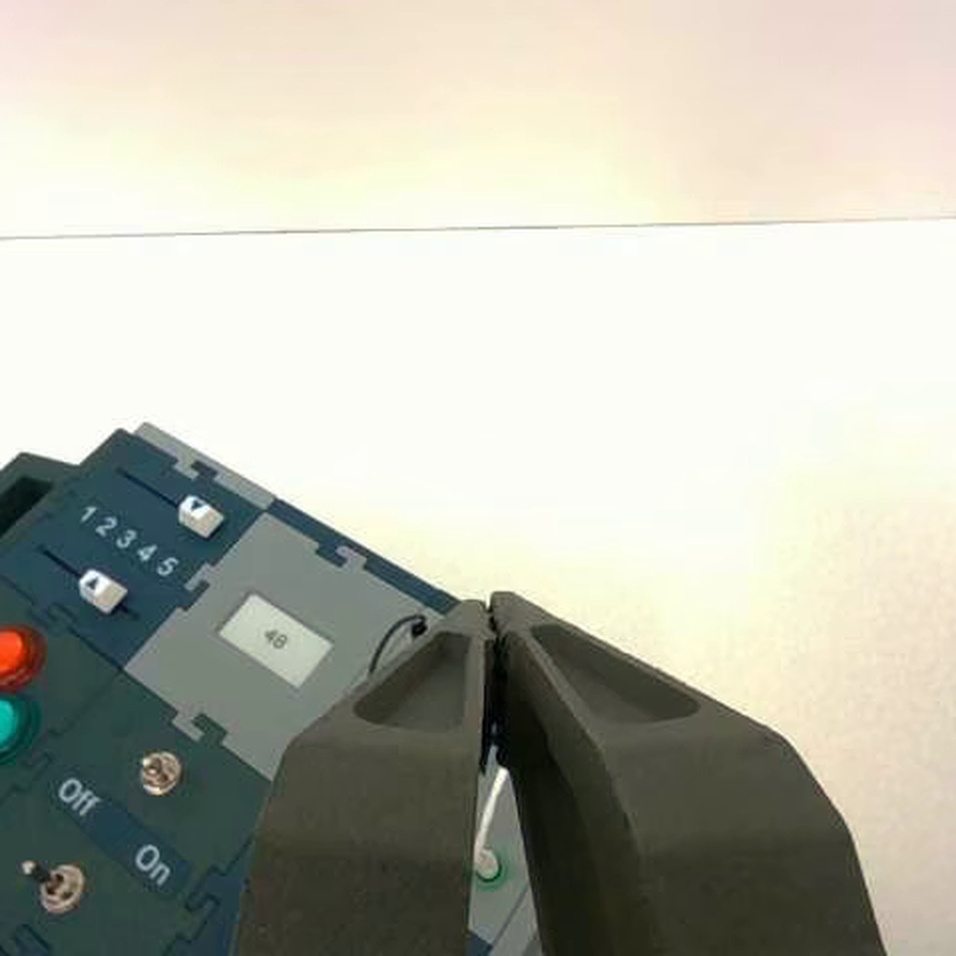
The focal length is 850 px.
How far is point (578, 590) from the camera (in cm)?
47.5
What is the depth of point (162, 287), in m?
0.665
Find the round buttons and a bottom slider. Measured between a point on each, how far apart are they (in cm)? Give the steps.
Round buttons: pixel (6, 658), depth ≈ 38.1 cm
Bottom slider: pixel (104, 594), depth ≈ 39.2 cm
Difference across the image ≈ 4.9 cm
Depth difference = 39.2 - 38.1 = 1.1 cm
Distance = √(difference across the image² + depth difference²) = √(4.9² + 1.1²) = 5.0 cm
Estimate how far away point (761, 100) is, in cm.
56.1
